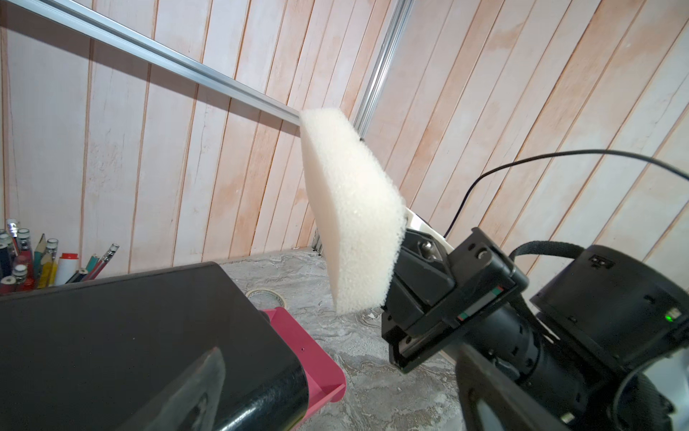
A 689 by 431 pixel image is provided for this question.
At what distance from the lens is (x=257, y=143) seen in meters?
0.578

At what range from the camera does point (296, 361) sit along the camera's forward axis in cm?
20.5

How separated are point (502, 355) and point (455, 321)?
0.127ft

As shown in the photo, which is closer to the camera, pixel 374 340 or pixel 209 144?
pixel 209 144

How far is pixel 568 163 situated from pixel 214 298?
2.332 feet

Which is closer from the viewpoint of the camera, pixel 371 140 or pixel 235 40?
pixel 235 40

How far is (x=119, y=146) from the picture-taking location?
0.399 m

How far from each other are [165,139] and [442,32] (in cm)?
72.5

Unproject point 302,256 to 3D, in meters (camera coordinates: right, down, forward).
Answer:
(-0.114, 0.106, 0.765)

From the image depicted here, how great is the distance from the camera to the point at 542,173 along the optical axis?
549 millimetres

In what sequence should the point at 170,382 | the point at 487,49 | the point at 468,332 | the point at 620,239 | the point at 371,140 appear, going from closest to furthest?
the point at 468,332 → the point at 170,382 → the point at 620,239 → the point at 487,49 → the point at 371,140

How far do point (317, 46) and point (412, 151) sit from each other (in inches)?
14.26

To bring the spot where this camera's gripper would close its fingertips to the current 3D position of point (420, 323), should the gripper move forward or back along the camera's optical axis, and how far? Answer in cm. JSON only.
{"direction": "forward", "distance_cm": 3.6}

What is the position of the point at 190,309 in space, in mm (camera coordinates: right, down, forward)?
(-130, 72, 211)

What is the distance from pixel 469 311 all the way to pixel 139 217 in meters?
0.558

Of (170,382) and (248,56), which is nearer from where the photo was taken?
(170,382)

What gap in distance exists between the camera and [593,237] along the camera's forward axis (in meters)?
0.503

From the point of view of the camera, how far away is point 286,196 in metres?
0.713

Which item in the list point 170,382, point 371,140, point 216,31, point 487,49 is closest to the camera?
point 170,382

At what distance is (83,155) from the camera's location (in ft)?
1.218

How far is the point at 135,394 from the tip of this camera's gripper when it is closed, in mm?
137

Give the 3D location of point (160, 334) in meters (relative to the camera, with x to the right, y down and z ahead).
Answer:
(-0.133, 0.080, 0.180)

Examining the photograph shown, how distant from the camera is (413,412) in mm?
422

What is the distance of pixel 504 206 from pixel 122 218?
0.814 m

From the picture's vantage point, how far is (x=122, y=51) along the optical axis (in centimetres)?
36.1

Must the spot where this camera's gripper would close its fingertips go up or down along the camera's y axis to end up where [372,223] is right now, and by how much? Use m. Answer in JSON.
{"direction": "up", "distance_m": 0.049}

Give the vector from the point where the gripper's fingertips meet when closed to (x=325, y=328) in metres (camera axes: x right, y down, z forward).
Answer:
(-0.029, 0.170, 0.430)
